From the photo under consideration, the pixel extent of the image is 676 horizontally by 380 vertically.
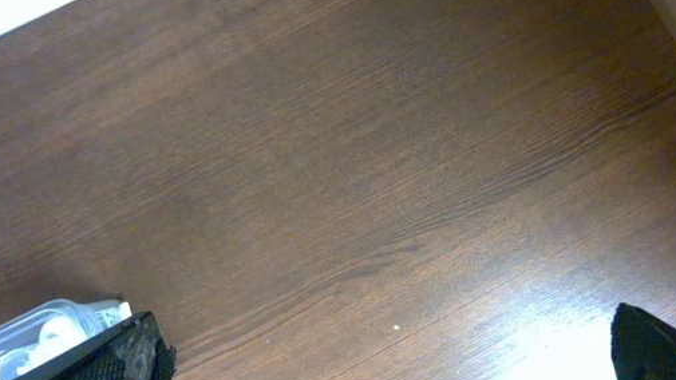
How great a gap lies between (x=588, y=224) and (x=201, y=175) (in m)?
0.42

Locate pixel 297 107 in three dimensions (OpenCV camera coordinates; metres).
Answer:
(-0.043, -0.090, 0.474)

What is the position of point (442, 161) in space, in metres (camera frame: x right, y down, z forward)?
(0.113, -0.031, 0.461)

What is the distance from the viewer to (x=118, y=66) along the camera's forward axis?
1.600 ft

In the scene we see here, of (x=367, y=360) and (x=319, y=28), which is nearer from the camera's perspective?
(x=367, y=360)

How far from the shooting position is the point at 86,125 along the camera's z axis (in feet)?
1.58

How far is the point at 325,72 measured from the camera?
47.7 cm

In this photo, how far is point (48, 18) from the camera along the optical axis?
0.50 metres

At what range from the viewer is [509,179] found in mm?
456

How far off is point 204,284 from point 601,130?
458 millimetres

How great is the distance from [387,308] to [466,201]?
5.49 inches

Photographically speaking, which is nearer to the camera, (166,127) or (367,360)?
(367,360)

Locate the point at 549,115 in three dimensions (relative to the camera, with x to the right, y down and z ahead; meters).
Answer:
(0.234, -0.082, 0.461)

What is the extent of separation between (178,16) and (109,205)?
0.22 m

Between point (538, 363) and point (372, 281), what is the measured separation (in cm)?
19.1

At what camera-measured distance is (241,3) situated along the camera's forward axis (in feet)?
1.60

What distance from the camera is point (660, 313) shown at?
0.44m

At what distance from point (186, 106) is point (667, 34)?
550 millimetres

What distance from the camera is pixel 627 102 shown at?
1.506ft

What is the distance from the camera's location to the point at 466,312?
445 mm
